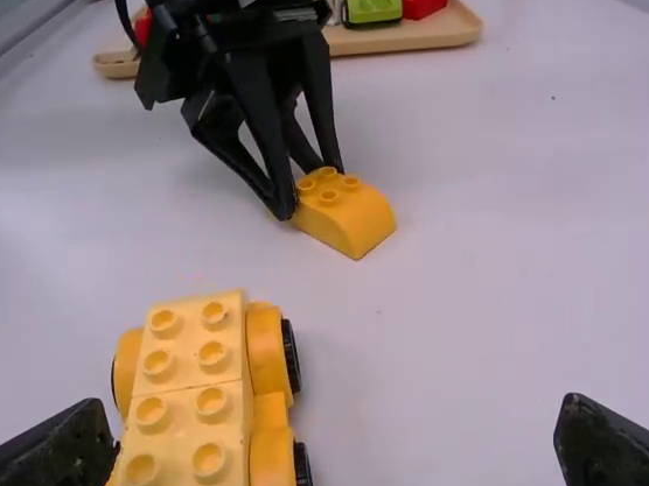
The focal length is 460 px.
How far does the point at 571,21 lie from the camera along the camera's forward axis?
18.55 inches

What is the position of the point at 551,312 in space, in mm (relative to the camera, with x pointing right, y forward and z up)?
(95, 188, -29)

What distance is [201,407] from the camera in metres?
0.123

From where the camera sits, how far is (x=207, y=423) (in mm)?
120

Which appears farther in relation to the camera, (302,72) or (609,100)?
(609,100)

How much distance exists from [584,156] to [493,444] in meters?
0.204

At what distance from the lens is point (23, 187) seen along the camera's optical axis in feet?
0.997

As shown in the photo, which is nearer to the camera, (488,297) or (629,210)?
(488,297)

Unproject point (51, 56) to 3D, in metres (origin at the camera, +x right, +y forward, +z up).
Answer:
(-0.309, 0.524, 0.212)

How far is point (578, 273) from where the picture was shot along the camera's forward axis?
0.669 ft

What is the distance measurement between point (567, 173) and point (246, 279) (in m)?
0.194

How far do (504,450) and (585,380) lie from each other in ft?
0.143

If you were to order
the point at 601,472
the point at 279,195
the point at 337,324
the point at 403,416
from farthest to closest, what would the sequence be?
the point at 279,195 > the point at 337,324 > the point at 403,416 > the point at 601,472

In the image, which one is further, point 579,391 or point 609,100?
point 609,100

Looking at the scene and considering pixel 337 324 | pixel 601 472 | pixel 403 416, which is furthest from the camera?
pixel 337 324

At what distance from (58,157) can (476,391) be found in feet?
1.051

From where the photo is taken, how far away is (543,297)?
0.640 feet

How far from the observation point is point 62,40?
0.572m

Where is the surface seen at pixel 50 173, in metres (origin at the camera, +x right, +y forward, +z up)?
(-0.188, 0.316, 0.048)

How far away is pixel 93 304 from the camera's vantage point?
214 mm

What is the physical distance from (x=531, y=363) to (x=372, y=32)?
1.292 ft

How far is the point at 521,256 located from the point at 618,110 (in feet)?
0.604

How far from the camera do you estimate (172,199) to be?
0.277 m
